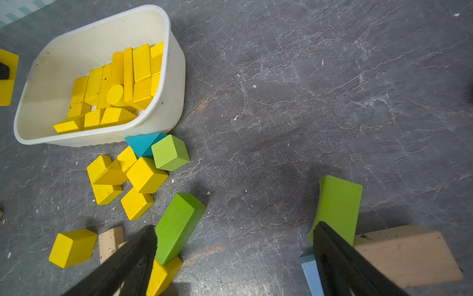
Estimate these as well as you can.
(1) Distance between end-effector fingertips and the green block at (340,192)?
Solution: roughly 10.4 cm
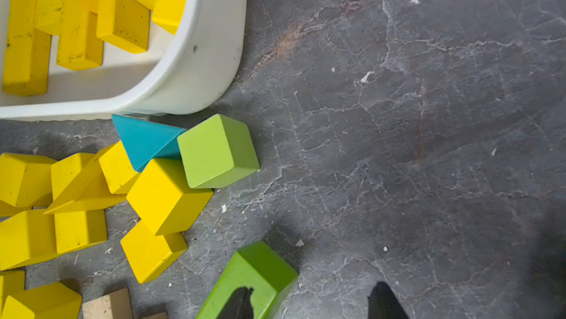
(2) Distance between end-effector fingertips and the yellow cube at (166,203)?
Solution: roughly 10.9 cm
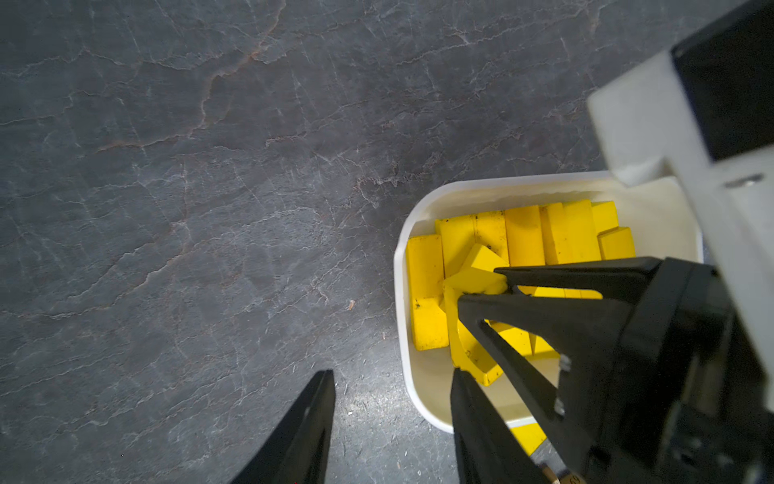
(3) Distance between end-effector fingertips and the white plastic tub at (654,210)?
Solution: roughly 26.9 cm
